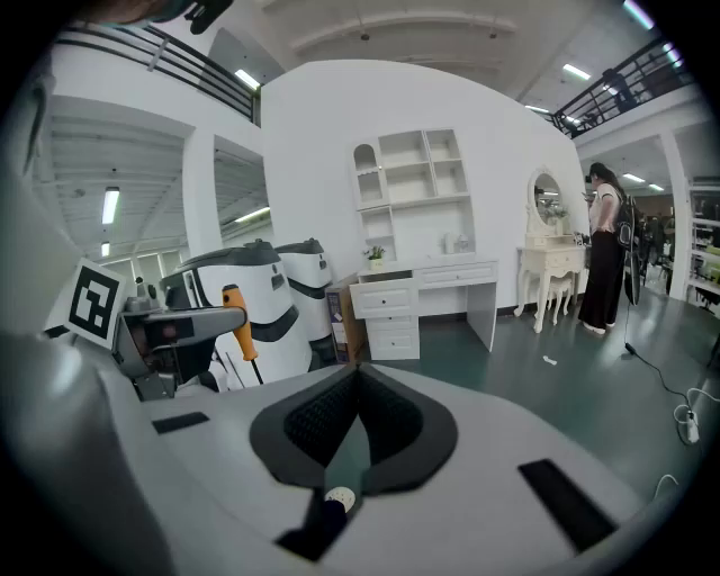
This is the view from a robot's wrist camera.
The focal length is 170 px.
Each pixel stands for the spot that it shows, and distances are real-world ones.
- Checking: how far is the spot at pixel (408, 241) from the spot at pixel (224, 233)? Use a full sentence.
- The spot at pixel (408, 241) and the spot at pixel (224, 233) sit about 5.33 m from each other.
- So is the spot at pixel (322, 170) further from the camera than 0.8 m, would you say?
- Yep.
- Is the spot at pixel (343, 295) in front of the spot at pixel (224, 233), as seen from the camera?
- Yep.
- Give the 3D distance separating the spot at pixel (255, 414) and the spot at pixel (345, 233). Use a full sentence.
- The vector from the spot at pixel (255, 414) to the spot at pixel (345, 233) has a length of 1.77 m.
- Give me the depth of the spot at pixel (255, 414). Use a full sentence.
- From the viewpoint of this photo, the spot at pixel (255, 414) is 0.05 m away.
